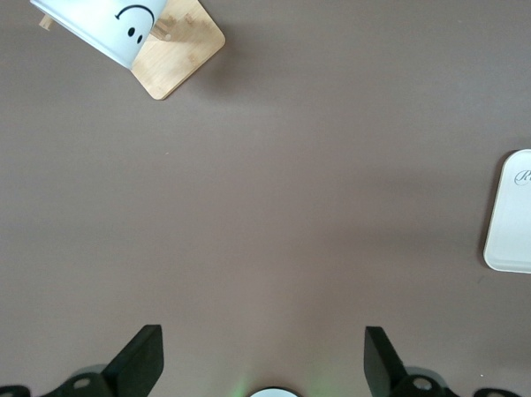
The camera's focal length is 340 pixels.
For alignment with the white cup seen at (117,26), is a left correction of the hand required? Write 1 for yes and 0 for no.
1

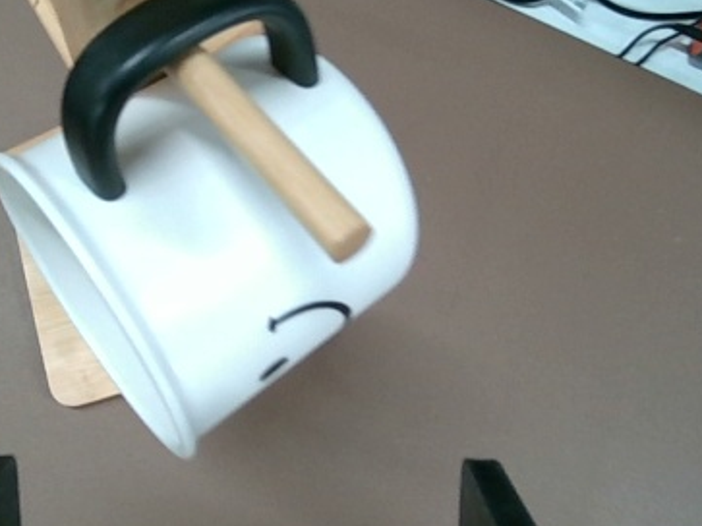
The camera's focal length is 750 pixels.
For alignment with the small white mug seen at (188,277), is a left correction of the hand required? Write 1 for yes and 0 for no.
1

